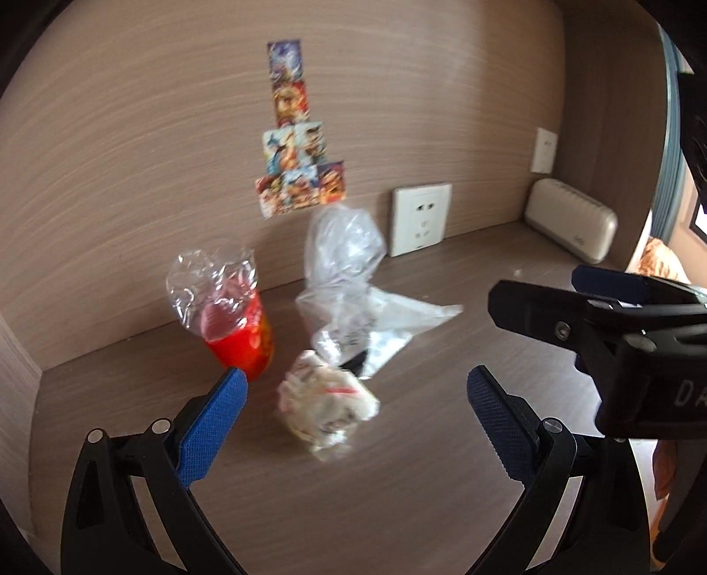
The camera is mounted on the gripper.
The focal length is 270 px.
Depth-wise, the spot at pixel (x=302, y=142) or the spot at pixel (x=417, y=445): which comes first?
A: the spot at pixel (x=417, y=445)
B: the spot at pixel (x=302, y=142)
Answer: A
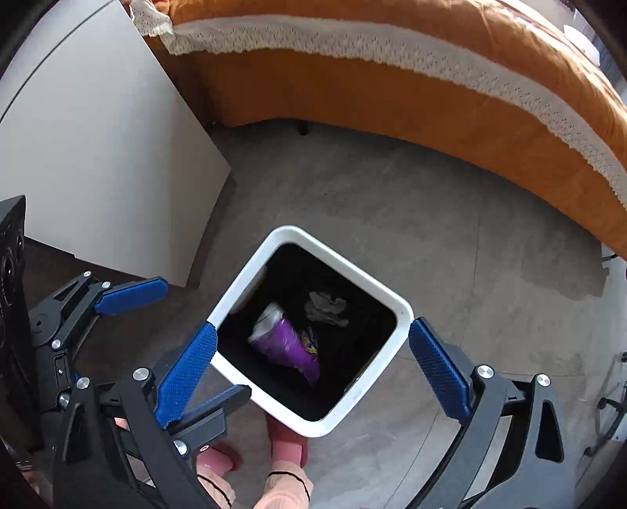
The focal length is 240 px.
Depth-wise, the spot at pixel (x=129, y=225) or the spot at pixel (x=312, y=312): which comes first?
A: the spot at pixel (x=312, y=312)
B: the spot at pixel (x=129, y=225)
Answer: B
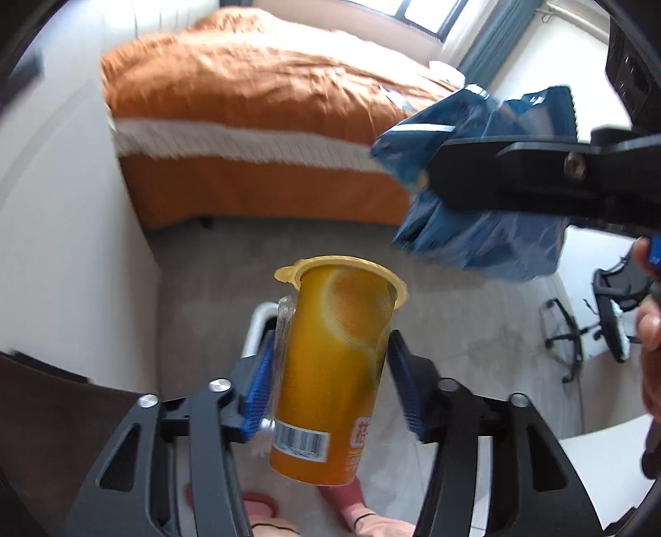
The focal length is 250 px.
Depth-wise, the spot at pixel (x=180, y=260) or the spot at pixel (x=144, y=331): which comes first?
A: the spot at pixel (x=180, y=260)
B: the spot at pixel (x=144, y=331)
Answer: B
